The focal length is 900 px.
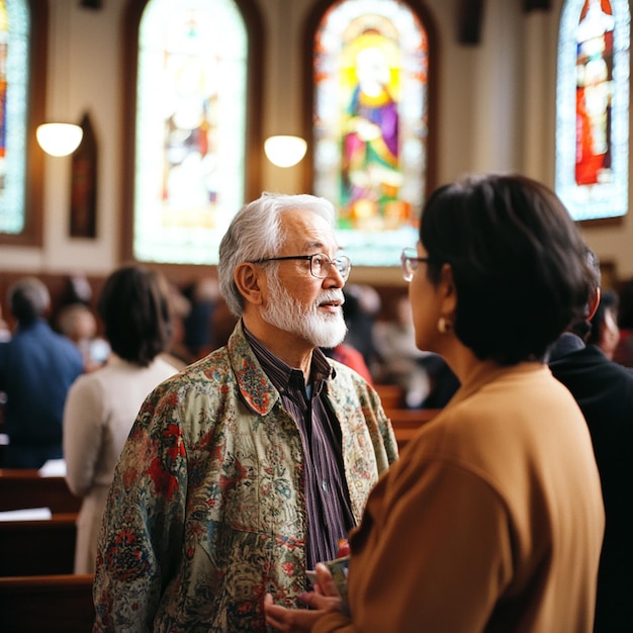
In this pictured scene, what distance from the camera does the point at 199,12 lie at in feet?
33.6

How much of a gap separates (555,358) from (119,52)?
8.81 meters

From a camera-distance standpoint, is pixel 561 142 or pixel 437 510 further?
pixel 561 142

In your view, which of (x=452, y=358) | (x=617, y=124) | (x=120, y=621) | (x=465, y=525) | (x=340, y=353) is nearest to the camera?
(x=465, y=525)

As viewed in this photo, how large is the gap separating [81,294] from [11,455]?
15.7 feet

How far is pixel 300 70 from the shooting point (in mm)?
10250

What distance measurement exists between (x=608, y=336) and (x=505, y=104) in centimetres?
814

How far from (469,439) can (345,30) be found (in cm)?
1002

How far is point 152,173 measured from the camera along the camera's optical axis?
998cm

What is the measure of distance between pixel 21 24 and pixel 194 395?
8.91 meters

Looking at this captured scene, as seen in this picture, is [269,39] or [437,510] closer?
[437,510]

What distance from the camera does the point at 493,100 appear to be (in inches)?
397

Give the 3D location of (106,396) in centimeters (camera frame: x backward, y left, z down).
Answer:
(-259, 61, 23)

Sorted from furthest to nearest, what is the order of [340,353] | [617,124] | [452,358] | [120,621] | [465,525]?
1. [617,124]
2. [340,353]
3. [120,621]
4. [452,358]
5. [465,525]

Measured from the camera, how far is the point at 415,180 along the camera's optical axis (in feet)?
34.8

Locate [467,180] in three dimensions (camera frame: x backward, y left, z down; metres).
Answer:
(-1.24, -0.21, -0.19)

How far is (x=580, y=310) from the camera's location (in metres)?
1.22

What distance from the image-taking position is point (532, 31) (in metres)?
9.91

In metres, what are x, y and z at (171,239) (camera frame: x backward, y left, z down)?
(-9.98, 1.61, -0.86)

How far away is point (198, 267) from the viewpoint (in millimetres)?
9891

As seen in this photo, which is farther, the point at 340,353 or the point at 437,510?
the point at 340,353

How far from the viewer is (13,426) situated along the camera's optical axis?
4406 mm

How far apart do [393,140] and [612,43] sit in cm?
265
